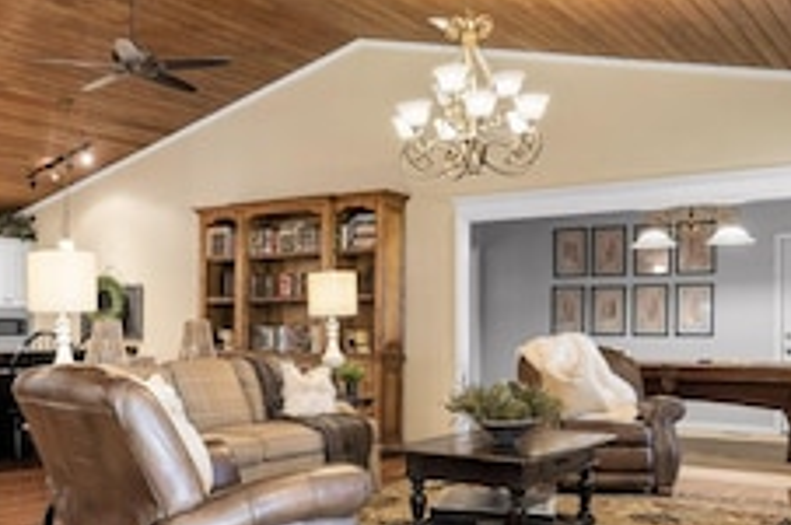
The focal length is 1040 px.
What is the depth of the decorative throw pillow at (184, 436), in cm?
329.7
